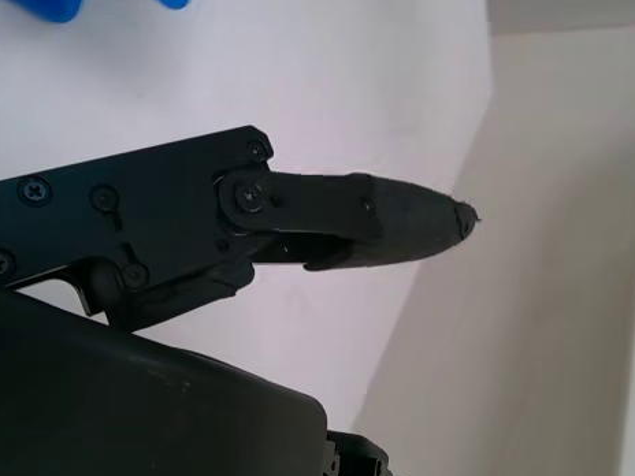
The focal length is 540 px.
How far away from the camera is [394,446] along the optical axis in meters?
0.578

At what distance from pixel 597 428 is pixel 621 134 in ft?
1.363

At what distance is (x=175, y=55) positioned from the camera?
281 mm

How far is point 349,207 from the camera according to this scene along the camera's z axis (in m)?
0.095

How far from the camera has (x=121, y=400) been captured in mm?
60

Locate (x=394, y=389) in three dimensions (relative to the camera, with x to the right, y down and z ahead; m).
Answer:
(0.086, 0.170, 0.602)

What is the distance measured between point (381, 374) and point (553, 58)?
0.597 m

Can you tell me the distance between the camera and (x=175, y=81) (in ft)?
0.926

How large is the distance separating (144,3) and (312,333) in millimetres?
273

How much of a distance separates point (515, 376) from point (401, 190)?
1.893 ft

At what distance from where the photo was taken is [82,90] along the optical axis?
0.235 meters

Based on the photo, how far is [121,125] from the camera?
0.838 feet

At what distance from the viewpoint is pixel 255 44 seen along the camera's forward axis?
0.337 metres

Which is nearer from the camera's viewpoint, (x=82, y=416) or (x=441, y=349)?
(x=82, y=416)

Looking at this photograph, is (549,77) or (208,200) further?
(549,77)

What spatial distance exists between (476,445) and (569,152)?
42.9cm

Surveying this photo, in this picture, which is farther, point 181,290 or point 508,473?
point 508,473

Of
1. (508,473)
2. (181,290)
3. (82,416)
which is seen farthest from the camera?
(508,473)

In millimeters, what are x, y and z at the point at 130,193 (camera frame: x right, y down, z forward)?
(-27, -6, 76)

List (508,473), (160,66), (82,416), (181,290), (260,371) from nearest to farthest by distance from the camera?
(82,416) < (181,290) < (160,66) < (260,371) < (508,473)

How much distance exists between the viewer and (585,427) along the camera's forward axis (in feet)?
1.882

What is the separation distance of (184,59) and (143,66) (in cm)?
2.9

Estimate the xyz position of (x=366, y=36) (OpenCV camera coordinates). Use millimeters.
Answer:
(40, -168, 458)
